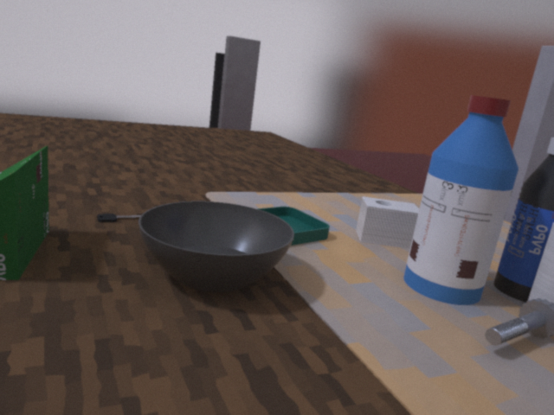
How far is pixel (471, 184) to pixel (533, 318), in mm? 108 mm
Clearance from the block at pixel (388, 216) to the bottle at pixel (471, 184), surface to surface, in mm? 56 mm
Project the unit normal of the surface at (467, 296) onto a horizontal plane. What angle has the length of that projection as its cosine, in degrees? 0°
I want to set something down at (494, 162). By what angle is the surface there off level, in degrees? 58°
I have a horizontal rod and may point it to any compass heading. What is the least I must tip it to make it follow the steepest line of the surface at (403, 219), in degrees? 90°
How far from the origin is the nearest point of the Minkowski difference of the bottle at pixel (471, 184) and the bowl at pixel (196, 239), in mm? 111 mm
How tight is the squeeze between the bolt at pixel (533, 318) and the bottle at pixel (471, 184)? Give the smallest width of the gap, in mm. 36 mm
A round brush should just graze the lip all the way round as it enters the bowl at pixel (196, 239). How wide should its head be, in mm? 121 mm
